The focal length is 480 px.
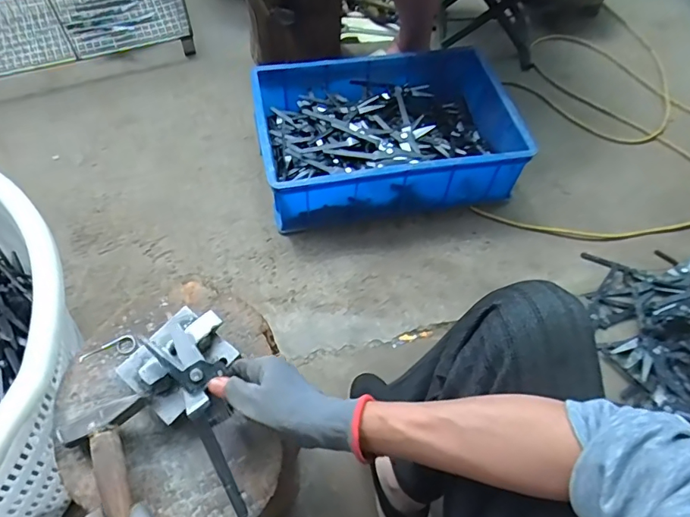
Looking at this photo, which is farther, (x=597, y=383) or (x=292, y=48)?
(x=292, y=48)

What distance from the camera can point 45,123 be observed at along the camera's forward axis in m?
1.126

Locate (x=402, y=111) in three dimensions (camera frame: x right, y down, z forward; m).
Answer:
(0.121, -0.309, 1.013)

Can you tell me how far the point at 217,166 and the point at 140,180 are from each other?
167 mm

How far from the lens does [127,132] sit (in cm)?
111.2

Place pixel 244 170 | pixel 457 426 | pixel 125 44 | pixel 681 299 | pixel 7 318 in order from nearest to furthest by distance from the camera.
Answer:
pixel 457 426, pixel 7 318, pixel 681 299, pixel 244 170, pixel 125 44

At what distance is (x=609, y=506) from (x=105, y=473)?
15.81 inches

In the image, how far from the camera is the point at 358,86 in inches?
41.91

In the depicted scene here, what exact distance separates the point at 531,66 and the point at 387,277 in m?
0.773

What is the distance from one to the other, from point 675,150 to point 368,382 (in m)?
0.870

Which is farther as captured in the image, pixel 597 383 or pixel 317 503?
pixel 317 503

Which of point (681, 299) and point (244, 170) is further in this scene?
point (244, 170)

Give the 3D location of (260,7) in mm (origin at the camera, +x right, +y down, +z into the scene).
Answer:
(-189, -562, 1075)

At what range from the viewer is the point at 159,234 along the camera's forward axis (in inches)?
38.25

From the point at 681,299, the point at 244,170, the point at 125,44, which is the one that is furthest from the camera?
the point at 125,44

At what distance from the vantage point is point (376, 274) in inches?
36.57

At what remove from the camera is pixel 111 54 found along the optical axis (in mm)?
1234

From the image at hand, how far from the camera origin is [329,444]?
39.1cm

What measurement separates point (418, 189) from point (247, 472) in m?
0.641

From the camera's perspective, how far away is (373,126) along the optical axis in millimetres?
1004

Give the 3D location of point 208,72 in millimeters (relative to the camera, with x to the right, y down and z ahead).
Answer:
(-354, -481, 1244)

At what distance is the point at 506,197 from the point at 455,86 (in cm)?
30.8

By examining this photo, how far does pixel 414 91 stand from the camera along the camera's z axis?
109.4 centimetres
